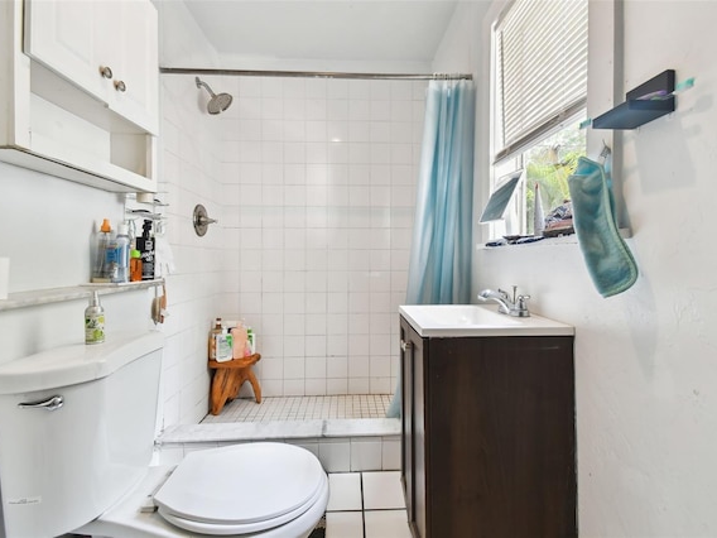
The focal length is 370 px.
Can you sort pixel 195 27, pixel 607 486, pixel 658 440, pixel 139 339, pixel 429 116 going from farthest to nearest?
pixel 195 27 > pixel 429 116 > pixel 139 339 > pixel 607 486 > pixel 658 440

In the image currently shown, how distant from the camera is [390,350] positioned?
8.51ft

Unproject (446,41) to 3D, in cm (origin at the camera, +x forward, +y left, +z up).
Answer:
(227, -55, 141)

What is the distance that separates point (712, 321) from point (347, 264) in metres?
2.09

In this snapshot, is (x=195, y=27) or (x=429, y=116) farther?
(x=195, y=27)

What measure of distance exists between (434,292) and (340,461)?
0.90 meters

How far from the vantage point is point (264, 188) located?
8.39 ft

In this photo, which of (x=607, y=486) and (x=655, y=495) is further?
(x=607, y=486)

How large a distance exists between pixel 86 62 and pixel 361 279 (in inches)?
73.2

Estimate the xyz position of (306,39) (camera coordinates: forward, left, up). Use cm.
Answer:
(239, 34, 149)

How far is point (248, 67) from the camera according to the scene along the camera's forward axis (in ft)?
8.55

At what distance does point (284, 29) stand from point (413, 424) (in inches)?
92.8

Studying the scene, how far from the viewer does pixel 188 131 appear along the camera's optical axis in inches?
82.3

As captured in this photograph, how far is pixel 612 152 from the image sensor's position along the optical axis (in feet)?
2.75

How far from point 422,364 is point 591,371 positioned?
0.43 metres

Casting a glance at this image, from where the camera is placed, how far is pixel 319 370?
8.42 ft

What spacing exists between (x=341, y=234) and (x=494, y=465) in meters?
1.84

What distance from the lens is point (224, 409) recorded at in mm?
2317

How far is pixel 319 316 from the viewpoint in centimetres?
258

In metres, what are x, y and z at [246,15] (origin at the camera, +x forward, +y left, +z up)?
(2.17, 0.65, 1.48)

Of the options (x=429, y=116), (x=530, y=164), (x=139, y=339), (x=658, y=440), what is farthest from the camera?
(x=429, y=116)

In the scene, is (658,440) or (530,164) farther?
(530,164)

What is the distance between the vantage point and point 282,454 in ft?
4.08
